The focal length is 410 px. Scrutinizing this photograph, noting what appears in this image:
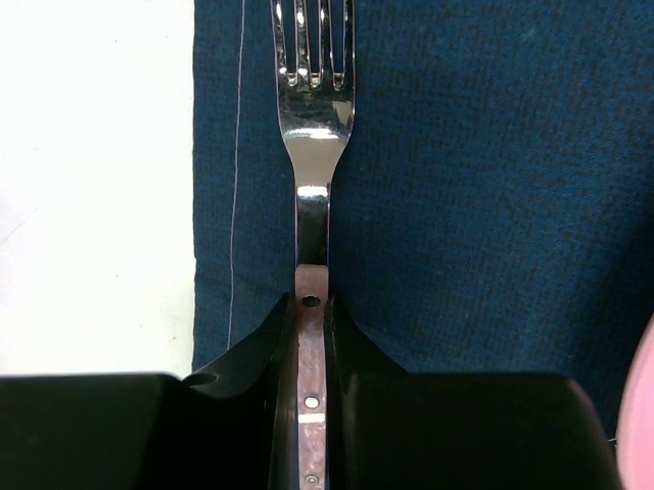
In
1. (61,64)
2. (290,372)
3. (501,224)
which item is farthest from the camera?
(61,64)

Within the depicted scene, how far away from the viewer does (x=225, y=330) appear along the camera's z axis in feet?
0.596

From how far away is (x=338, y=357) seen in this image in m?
0.085

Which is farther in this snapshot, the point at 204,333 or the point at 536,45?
the point at 204,333

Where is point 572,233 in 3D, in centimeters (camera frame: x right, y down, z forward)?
(6.9, -0.4, 11.4)

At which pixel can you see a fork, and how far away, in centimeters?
(315, 133), 12.4 centimeters

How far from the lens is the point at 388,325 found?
14.7 cm

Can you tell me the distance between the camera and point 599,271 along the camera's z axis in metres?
0.114

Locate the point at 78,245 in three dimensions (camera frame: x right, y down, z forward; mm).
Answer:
(-130, -1, 207)

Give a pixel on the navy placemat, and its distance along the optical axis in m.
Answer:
(470,184), 0.121 m

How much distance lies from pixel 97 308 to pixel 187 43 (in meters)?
0.150

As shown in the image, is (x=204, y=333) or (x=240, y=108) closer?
(x=240, y=108)

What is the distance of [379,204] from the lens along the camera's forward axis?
13.4 centimetres

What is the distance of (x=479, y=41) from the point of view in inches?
4.25

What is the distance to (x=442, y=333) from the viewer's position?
0.140 m

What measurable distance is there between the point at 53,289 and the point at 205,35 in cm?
17.6

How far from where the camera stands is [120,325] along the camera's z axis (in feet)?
0.704

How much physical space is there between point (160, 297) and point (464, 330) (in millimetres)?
139
